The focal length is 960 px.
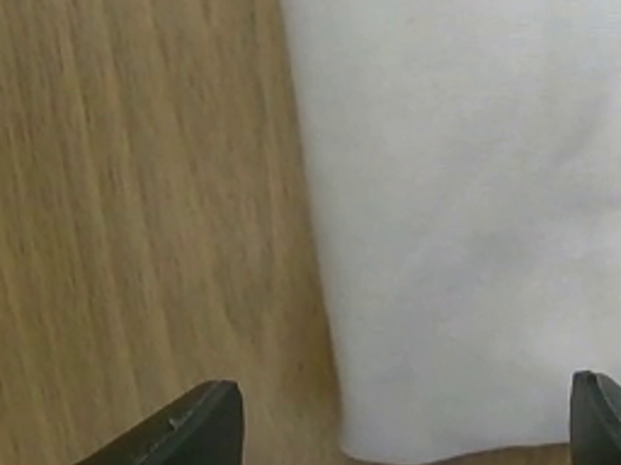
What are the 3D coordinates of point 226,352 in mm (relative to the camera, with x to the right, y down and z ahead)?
(-17, 25, 199)

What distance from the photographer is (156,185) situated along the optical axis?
0.196 m

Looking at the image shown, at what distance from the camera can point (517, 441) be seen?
0.190 meters

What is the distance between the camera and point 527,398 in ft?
0.622

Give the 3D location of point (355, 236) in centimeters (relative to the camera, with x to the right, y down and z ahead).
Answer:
(0.9, 0.1, 18.3)

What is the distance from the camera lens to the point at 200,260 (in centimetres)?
19.7

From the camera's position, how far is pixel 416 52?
0.578 ft

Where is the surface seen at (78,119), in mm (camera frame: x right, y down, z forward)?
(-45, -22, 197)

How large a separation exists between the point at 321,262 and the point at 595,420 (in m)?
0.074

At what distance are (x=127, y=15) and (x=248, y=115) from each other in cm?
3.0

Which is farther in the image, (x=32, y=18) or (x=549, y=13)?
(x=32, y=18)

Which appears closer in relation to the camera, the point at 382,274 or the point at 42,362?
the point at 382,274

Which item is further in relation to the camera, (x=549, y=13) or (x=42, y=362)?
(x=42, y=362)

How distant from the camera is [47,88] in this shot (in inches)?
7.76

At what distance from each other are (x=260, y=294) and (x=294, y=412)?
0.026 metres

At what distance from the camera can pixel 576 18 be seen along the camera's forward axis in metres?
0.174

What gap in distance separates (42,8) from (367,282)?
8.2 cm

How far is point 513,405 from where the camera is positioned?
0.623 feet

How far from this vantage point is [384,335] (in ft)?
0.609

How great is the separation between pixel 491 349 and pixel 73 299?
8.6cm

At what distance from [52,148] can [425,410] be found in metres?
0.090
